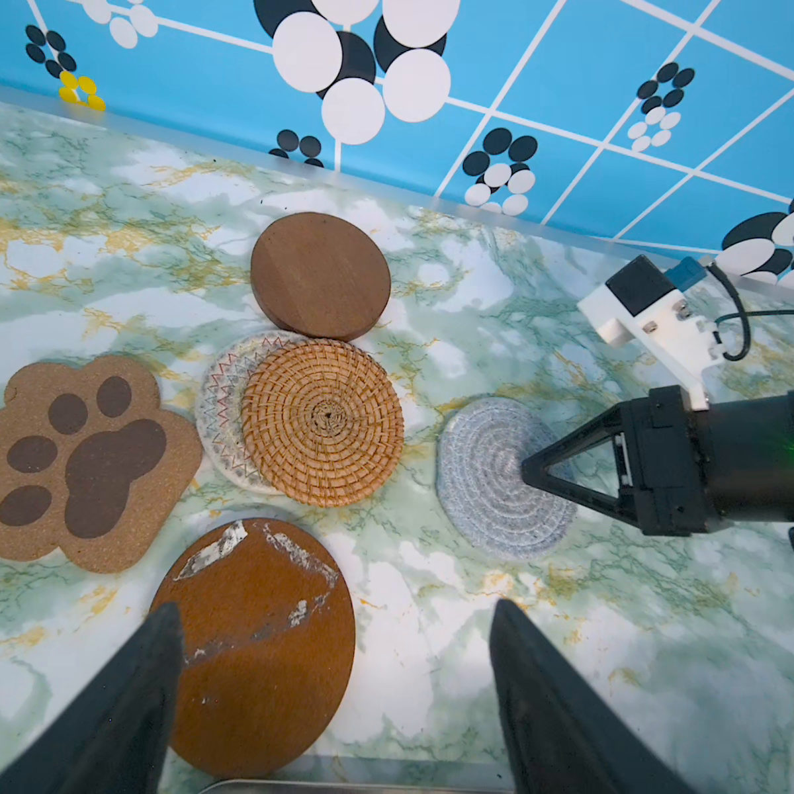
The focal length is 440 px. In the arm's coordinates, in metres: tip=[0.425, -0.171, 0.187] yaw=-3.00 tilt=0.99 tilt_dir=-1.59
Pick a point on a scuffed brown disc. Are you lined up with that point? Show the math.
Scuffed brown disc: at (263, 654)
Spot straight below the gripper: (258, 629)
Error right in the picture ≈ 0.003 m
Error up in the picture ≈ -0.010 m
Picture right, in the arm's axes = (cos(yaw), sin(yaw)) = (cos(-3.00), sin(-3.00)) = (-0.990, -0.141)
Picture up, in the arm's axes = (-sin(yaw), cos(yaw)) = (0.141, -0.990)
Move = error right * picture right + error up * picture up = 0.003 * (-0.990, -0.141) + (-0.010) * (0.141, -0.990) = (-0.004, 0.009) m
Goal = tip + move = (0.425, -0.171) + (-0.004, 0.009) = (0.421, -0.162) m
Length of the move = sqrt((-0.004)^2 + 0.009^2) = 0.010 m
Lined up (within 0.02 m)? 0.010 < 0.02, so yes
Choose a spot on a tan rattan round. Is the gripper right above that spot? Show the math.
Tan rattan round: at (321, 422)
Spot straight below the gripper: (258, 629)
Error right in the picture ≈ 0.032 m
Error up in the picture ≈ 0.110 m
Picture right, in the arm's axes = (cos(yaw), sin(yaw)) = (cos(-3.00), sin(-3.00)) = (-0.990, -0.141)
Picture up, in the arm's axes = (-sin(yaw), cos(yaw)) = (0.141, -0.990)
Move = error right * picture right + error up * picture up = 0.032 * (-0.990, -0.141) + 0.110 * (0.141, -0.990) = (-0.016, -0.113) m
Goal = tip + move = (0.425, -0.171) + (-0.016, -0.113) = (0.409, -0.284) m
Length of the move = sqrt((-0.016)^2 + (-0.113)^2) = 0.114 m
Lined up (within 0.02 m)? 0.114 >= 0.02, so no
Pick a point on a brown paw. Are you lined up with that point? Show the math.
Brown paw: at (77, 464)
Spot straight below the gripper: (258, 629)
Error right in the picture ≈ -0.108 m
Error up in the picture ≈ 0.078 m
Picture right, in the arm's axes = (cos(yaw), sin(yaw)) = (cos(-3.00), sin(-3.00)) = (-0.990, -0.141)
Picture up, in the arm's axes = (-sin(yaw), cos(yaw)) = (0.141, -0.990)
Move = error right * picture right + error up * picture up = -0.108 * (-0.990, -0.141) + 0.078 * (0.141, -0.990) = (0.118, -0.062) m
Goal = tip + move = (0.425, -0.171) + (0.118, -0.062) = (0.543, -0.233) m
Length of the move = sqrt(0.118^2 + (-0.062)^2) = 0.133 m
Lined up (within 0.02 m)? 0.133 >= 0.02, so no
